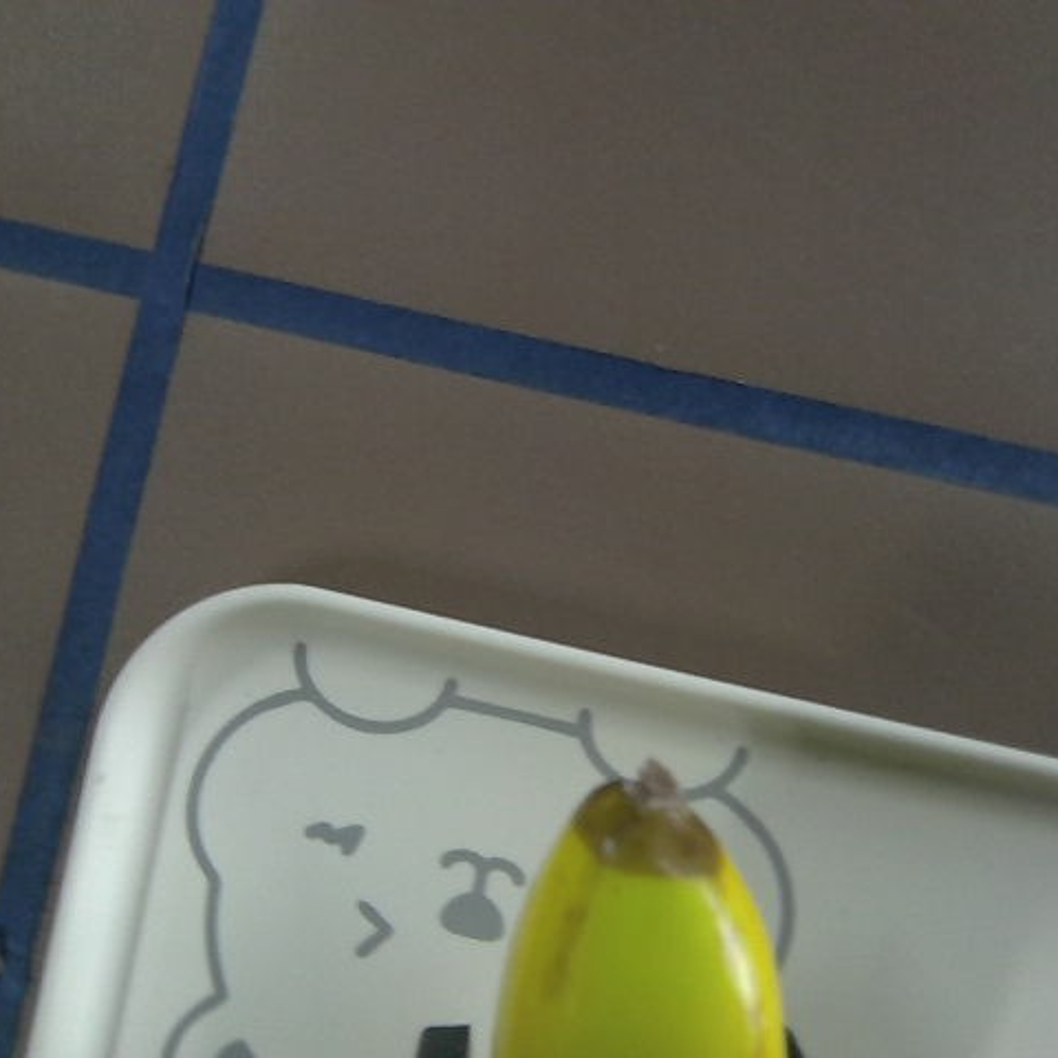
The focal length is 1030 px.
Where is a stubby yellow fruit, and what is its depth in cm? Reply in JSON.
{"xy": [640, 957], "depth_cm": 12.1}
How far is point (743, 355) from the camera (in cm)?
19.3
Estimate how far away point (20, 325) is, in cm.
20.3
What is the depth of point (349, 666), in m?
0.19
